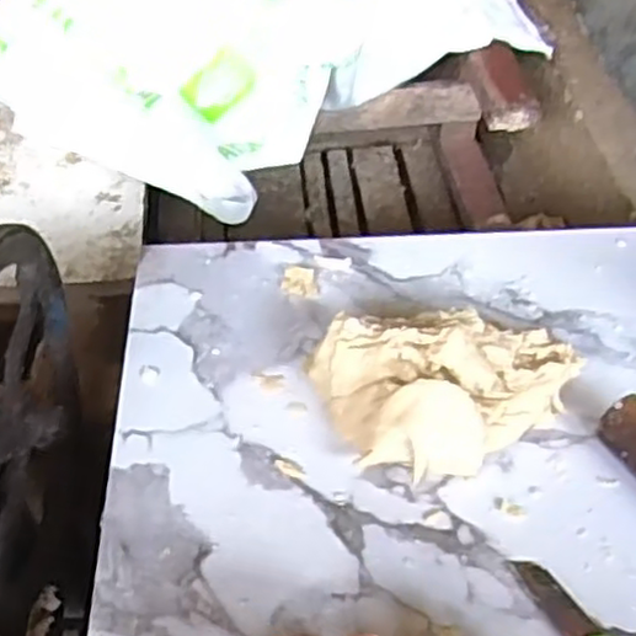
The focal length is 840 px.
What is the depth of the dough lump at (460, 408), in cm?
50.8
